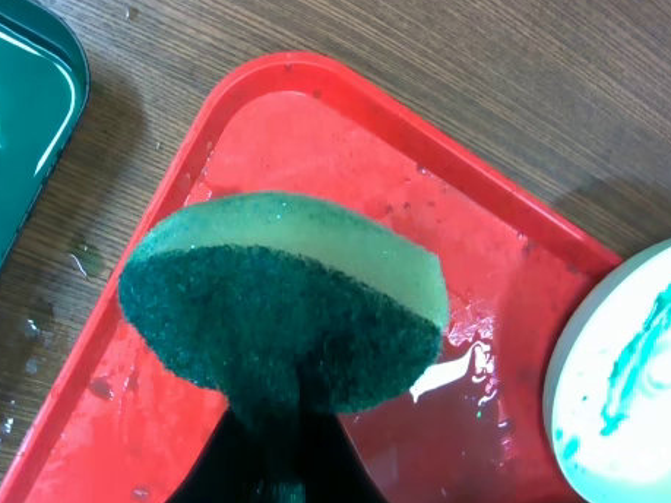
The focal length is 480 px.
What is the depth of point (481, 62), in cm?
24.8
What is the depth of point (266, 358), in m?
0.079
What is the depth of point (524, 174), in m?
0.264
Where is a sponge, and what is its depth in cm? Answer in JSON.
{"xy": [282, 301], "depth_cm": 7.4}
